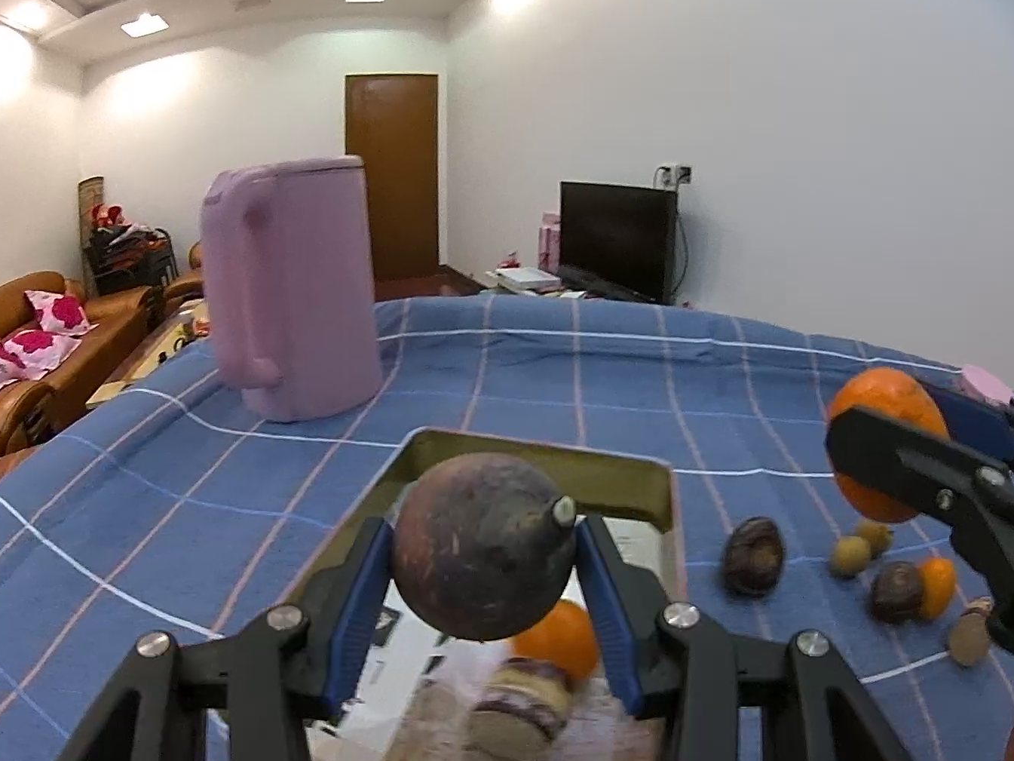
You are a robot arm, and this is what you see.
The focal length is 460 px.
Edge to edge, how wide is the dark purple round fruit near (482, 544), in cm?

4.3cm

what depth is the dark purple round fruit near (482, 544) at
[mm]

97mm

